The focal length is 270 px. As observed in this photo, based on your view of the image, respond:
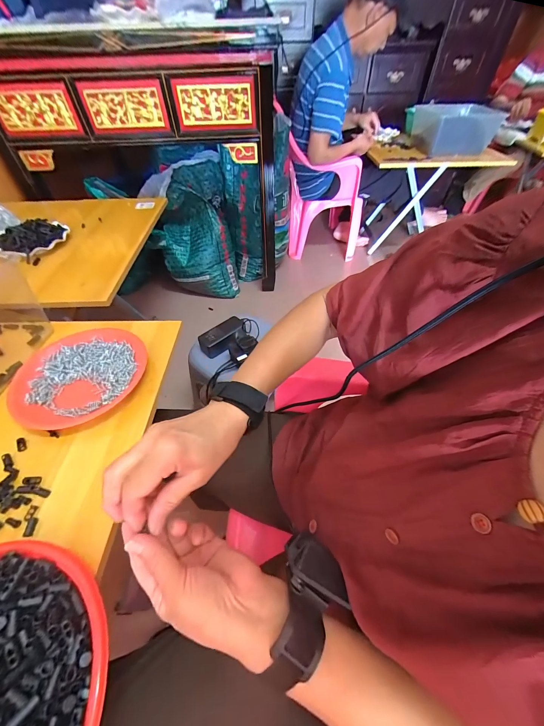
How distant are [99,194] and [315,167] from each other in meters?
0.94

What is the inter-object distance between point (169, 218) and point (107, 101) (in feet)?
1.38

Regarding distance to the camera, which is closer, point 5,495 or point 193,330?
point 5,495

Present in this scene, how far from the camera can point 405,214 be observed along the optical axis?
1526mm

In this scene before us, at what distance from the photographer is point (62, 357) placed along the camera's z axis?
1.503 ft

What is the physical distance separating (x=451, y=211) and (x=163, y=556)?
104.53 inches

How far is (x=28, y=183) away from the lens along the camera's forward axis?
3.445 ft

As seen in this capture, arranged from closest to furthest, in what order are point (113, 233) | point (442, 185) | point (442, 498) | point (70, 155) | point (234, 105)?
point (442, 498)
point (234, 105)
point (113, 233)
point (70, 155)
point (442, 185)

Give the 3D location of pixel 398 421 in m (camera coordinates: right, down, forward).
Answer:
(0.128, 0.059, 0.276)

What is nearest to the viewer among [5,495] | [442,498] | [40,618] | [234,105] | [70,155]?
[442,498]

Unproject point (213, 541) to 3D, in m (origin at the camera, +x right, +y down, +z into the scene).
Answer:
(-0.059, 0.178, 0.273)

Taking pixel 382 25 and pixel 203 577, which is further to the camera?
pixel 382 25

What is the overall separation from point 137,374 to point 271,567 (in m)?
0.36

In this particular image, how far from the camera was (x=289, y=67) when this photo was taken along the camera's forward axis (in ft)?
4.73

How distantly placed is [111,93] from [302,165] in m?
0.76

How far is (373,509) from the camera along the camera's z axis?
26.6cm

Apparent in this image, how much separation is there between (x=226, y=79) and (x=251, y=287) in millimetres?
783

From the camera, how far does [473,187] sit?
1868mm

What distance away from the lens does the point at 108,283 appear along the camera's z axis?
1189mm

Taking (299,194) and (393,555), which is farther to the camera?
(299,194)

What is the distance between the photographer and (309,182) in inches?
53.80

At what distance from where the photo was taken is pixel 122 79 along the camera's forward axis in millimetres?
805

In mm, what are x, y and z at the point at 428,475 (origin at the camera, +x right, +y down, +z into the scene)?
(133, 96, 233)
